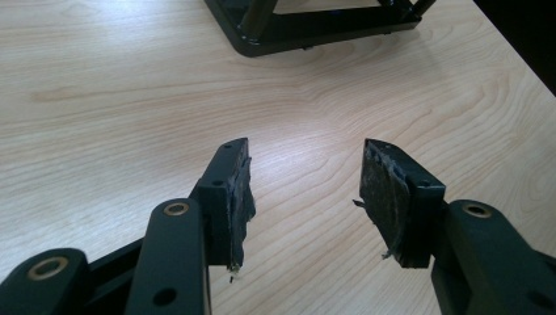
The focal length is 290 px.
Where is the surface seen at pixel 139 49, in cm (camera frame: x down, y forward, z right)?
(-7.0, 18.2, -8.9)

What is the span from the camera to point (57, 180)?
132 mm

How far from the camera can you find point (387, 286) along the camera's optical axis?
0.181 meters

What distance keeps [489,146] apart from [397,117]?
131 mm

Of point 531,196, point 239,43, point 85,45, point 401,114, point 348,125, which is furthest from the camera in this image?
point 531,196

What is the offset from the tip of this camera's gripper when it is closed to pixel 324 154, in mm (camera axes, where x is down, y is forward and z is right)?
(-4, 95, 24)

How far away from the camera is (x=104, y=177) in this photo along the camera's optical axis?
0.141 metres

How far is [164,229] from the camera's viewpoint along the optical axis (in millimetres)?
64

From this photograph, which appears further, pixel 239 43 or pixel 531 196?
pixel 531 196

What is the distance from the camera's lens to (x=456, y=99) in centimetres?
32.4

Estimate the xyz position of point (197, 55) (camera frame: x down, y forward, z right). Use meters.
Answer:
(-0.071, 0.198, -0.056)

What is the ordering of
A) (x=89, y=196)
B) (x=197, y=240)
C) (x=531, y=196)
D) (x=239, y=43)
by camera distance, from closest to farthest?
(x=197, y=240) < (x=89, y=196) < (x=239, y=43) < (x=531, y=196)

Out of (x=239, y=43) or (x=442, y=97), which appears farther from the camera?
(x=442, y=97)

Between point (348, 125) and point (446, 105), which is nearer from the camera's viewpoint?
point (348, 125)

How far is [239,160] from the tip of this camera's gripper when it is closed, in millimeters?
30

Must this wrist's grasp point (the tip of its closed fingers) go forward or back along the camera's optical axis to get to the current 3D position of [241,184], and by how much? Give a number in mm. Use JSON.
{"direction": "back", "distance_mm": 21}

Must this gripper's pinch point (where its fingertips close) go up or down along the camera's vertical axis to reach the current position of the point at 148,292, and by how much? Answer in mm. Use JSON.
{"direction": "down", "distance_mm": 21}

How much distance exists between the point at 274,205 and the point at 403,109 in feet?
0.568

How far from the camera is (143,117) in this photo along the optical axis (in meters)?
0.163

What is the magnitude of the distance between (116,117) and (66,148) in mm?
29

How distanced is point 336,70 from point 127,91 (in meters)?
0.171

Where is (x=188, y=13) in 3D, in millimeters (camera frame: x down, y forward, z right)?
(-108, 212, -67)

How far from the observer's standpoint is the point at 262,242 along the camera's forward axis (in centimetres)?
16.0

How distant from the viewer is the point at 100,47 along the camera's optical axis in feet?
0.560

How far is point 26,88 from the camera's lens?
144mm

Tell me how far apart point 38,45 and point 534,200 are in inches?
17.31

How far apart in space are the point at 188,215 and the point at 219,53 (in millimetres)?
168
